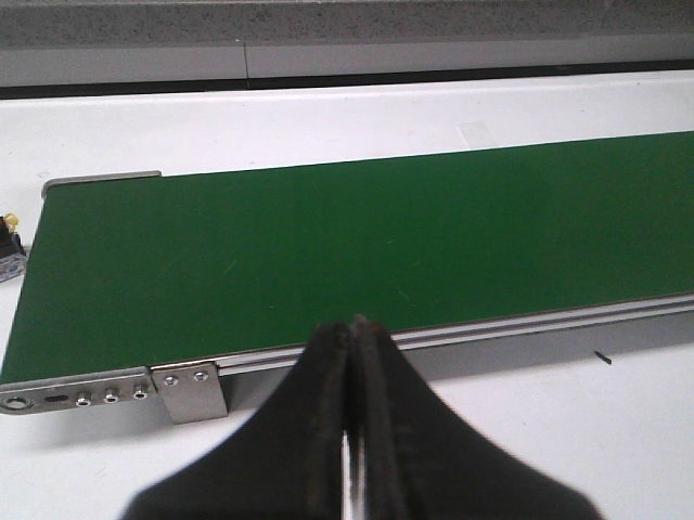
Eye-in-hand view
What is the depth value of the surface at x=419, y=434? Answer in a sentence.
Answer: The z-distance from the camera to the surface at x=419, y=434 is 2.9 inches.
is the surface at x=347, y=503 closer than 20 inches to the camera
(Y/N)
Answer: Y.
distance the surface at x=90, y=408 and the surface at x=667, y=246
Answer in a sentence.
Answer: The actual distance between the surface at x=90, y=408 and the surface at x=667, y=246 is close to 15.4 inches.
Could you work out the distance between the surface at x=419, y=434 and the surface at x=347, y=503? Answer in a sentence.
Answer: Measured point to point, the surface at x=419, y=434 and the surface at x=347, y=503 are 6.0 inches apart.
